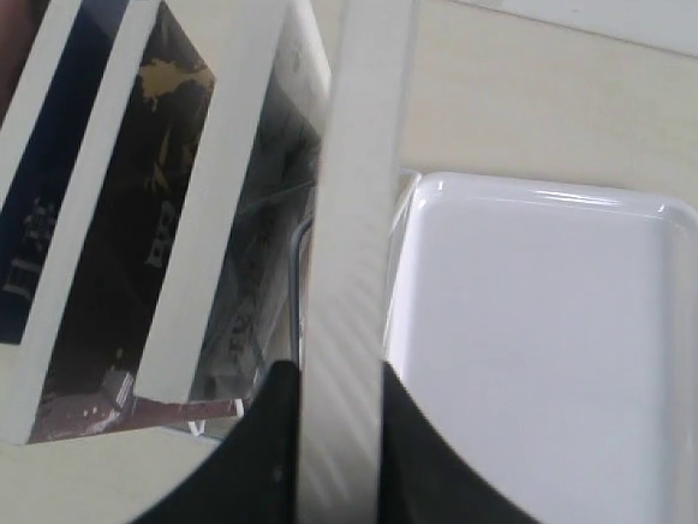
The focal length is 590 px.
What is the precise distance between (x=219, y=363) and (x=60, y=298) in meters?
0.051

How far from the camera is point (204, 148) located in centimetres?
18.4

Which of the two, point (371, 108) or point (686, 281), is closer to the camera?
point (371, 108)

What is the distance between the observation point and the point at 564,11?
40.5 cm

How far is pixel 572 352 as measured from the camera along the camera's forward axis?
0.373 meters

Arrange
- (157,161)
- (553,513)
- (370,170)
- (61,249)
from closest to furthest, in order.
(370,170) < (61,249) < (157,161) < (553,513)

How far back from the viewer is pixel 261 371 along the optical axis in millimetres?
237

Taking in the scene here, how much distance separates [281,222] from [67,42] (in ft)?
0.312

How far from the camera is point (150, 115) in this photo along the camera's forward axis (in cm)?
20.2

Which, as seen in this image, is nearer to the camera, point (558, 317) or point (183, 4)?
point (558, 317)

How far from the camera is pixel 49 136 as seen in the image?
0.640 ft

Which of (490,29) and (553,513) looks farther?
(490,29)

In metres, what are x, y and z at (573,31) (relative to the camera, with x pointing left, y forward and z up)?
(-0.157, 0.418, 0.161)

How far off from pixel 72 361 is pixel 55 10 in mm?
117

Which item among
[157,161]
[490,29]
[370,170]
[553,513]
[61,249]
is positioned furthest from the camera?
[490,29]

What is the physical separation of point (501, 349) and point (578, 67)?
202mm

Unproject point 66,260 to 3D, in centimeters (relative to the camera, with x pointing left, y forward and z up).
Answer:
(8.6, 17.9, 0.1)

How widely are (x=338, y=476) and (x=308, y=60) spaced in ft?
0.574

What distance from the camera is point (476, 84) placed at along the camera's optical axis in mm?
412

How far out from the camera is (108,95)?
0.189m

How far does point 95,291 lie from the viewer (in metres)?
0.190

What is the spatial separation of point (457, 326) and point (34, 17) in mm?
278

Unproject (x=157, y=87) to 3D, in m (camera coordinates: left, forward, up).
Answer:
(0.066, 0.204, 0.061)
